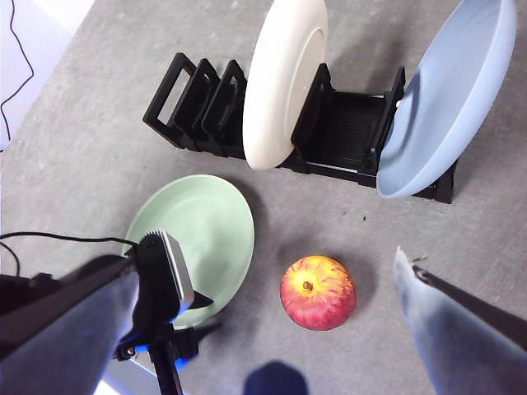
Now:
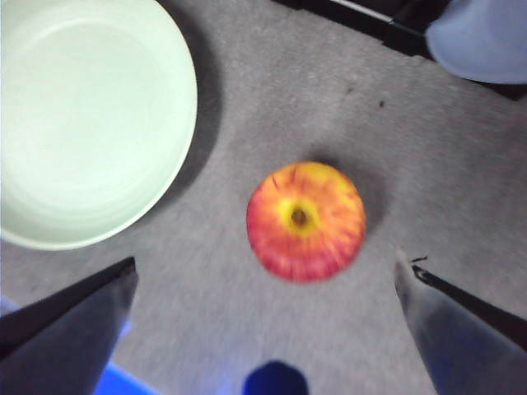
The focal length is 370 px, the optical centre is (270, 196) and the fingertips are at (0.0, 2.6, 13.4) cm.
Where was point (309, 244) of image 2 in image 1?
[312, 300]
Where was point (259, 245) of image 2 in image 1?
[286, 305]
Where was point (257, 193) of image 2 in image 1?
[284, 276]
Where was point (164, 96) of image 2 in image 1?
[237, 231]
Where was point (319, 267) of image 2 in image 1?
[320, 313]
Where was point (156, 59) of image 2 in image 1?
[232, 212]
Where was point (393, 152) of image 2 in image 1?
[375, 246]
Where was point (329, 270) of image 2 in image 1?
[326, 314]
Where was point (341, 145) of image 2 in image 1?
[342, 246]
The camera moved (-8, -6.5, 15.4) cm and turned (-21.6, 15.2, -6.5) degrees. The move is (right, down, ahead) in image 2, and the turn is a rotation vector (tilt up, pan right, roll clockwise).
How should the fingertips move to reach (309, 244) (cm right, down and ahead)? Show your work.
Match in image 1: (312, 300)
Lens distortion: small
Corrected for the turn = (312, 300) rotated by (21.6, -15.2, 6.5) degrees = (209, 156)
Disparity in x = 209 - 309 = -100 px
Pixels from centre = 209 - 270 = -61 px
Depth = (focal length × move right - pixels from centre × move ahead) / disparity = (370 × (-8) - (-61) × 15.4) / (-100) = (-2960 - (-939.4)) / (-100) = -2020.6 / (-100) = 20.2 cm
Right of the camera = (x - centre x) × depth / focal length = (309 - 270) × 20.2 / 370 = 2.1 cm
Down from the camera = (y - centre y) × depth / focal length = (244 - 196) × 20.2 / 370 = 2.6 cm
From the fingertips = (right, down, depth) - fingertips = (2.1, 2.6, 20.2) - (0.0, 2.6, 13.4) = (2.1, 0.0, 6.8) cm
If I closed now, would that point be between the fingertips? no
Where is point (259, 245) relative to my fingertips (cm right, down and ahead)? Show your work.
Match in image 1: (286, 305)
Lens distortion: small
Corrected for the turn = (286, 305) rotated by (21.6, -15.2, 6.5) degrees = (182, 158)
Disparity in y = 158 - 245 = -87 px
Pixels from centre = 158 - 196 = -38 px
Depth = (focal length × move down - pixels from centre × move ahead) / disparity = (370 × (-6.5) - (-38) × 15.4) / (-87) = (-2405 - (-585.2)) / (-87) = -1819.8 / (-87) = 20.9 cm
Right of the camera = (x - centre x) × depth / focal length = (259 - 270) × 20.9 / 370 = -0.6 cm
Down from the camera = (y - centre y) × depth / focal length = (245 - 196) × 20.9 / 370 = 2.8 cm
From the fingertips = (right, down, depth) - fingertips = (-0.6, 2.8, 20.9) - (0.0, 2.6, 13.4) = (-0.6, 0.2, 7.5) cm
If I closed now, would that point be between the fingertips? no
